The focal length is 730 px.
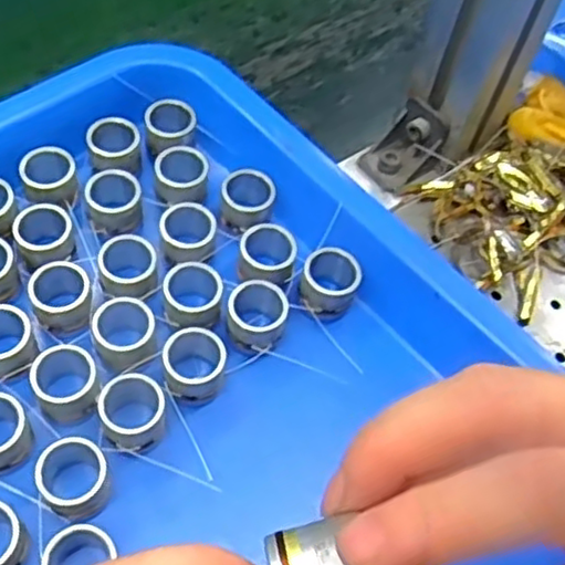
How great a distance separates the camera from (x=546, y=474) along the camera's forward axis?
0.462 ft

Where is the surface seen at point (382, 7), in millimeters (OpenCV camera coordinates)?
(63, -178, 478)

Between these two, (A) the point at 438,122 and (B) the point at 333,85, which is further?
(B) the point at 333,85

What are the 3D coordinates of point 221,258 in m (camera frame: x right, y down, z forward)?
(-0.029, -0.011, 0.340)

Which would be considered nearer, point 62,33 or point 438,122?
point 438,122

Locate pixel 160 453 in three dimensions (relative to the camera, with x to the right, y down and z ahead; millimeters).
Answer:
(-48, 67, 280)

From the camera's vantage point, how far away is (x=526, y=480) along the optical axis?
0.460 ft

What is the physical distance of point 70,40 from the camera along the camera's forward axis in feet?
1.402

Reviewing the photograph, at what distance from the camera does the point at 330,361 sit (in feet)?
1.040

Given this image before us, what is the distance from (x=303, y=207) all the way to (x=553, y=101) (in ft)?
0.530

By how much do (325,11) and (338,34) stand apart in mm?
24

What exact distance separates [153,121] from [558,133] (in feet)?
0.706

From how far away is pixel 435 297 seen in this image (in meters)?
0.309

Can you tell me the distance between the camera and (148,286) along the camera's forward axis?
0.312 m

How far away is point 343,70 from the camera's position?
0.439 metres

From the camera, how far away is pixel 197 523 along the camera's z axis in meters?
0.282

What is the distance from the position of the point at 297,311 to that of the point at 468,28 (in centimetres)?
14.8

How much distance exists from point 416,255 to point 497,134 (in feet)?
0.414

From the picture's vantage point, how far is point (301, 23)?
1.503ft

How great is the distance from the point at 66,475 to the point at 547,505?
0.190 m
